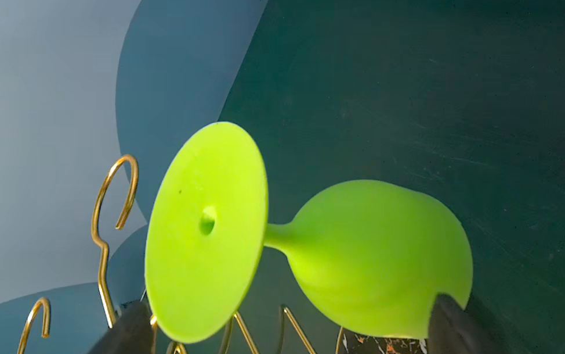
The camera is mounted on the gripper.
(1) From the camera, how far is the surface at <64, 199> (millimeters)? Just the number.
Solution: 704
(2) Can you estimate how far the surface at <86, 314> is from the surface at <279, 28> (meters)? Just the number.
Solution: 0.637
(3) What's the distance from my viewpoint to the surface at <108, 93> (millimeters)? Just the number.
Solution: 671
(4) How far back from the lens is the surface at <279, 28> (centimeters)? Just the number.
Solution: 66.5
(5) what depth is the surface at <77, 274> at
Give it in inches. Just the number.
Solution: 30.6
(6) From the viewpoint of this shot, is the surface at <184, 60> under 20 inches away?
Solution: No
